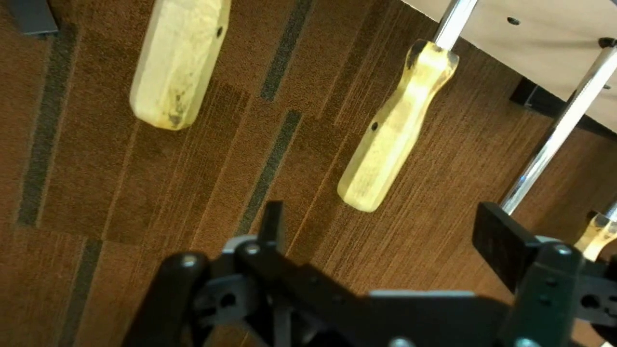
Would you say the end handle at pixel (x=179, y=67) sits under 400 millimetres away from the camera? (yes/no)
Yes
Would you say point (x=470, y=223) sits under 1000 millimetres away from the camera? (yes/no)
No
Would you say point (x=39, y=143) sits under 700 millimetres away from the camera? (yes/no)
No
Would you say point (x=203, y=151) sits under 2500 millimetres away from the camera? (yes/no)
Yes
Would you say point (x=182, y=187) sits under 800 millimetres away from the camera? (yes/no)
No
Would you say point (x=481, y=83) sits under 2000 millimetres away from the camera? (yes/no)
Yes
